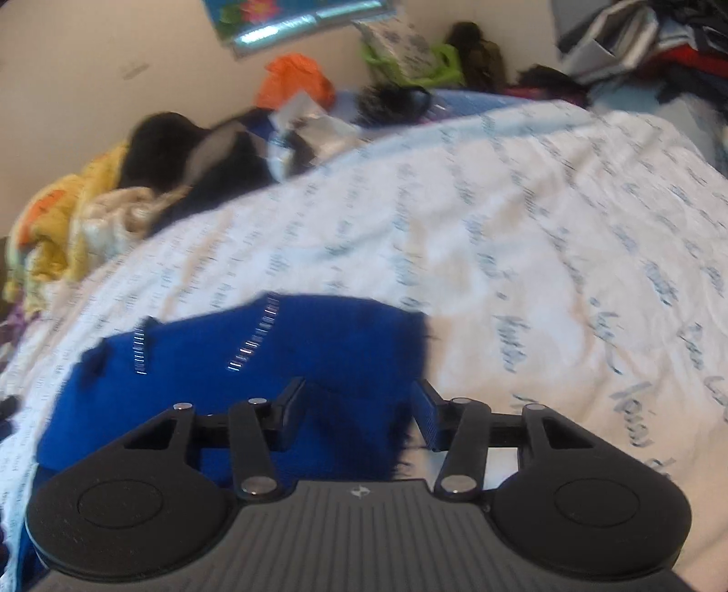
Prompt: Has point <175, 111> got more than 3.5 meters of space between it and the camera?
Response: no

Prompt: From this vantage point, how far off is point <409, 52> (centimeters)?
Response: Estimated at 172.3 centimeters.

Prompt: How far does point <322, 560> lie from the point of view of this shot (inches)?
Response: Close to 1.5 inches.

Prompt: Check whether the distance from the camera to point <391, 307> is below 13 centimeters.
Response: no

